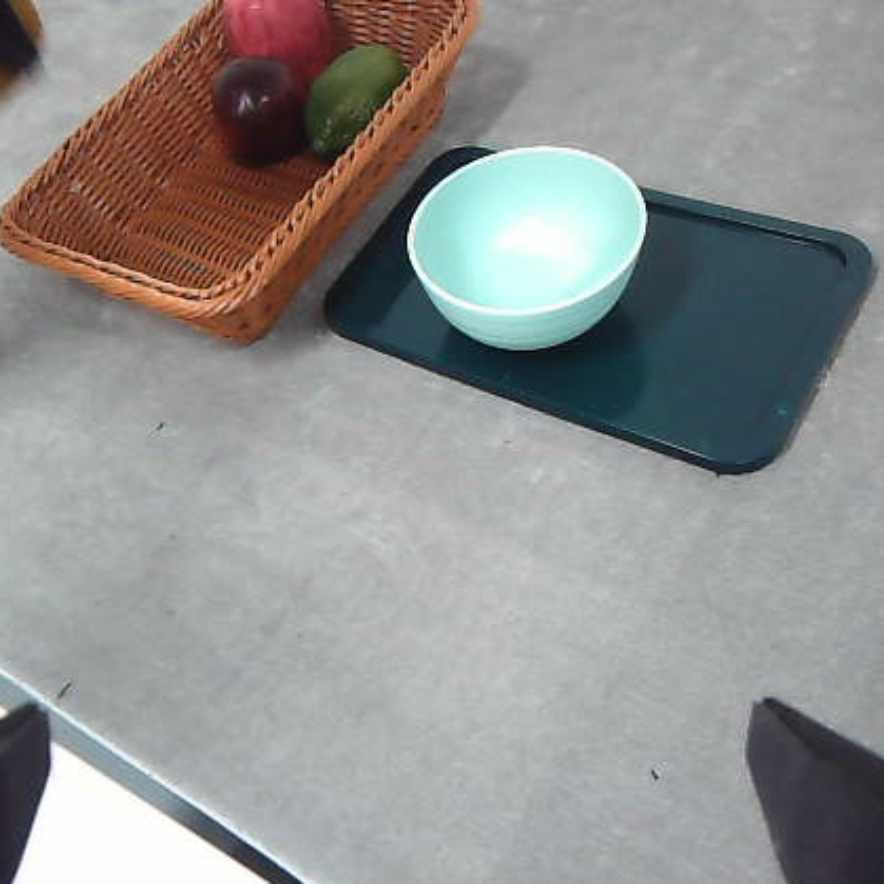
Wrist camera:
Question: The dark purple fruit seen at column 258, row 93 is smaller than the bowl seen at column 524, row 243 in real life: false or true?
[1] false
[2] true
Answer: 2

Question: To set a cup down as far from the dark purple fruit seen at column 258, row 93 as possible, which side of the image should it go on, right or left?
[1] left
[2] right
Answer: 2

